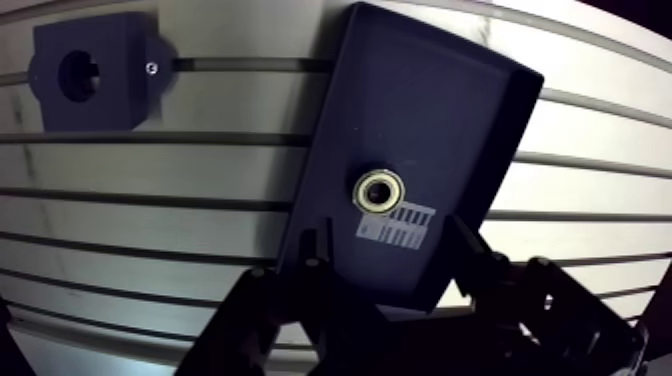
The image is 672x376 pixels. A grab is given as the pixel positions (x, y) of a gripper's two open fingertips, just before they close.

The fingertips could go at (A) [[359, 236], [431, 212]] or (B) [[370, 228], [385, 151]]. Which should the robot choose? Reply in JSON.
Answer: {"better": "B", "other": "misses"}

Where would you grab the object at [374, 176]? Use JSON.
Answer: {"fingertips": [[340, 205], [416, 177]]}

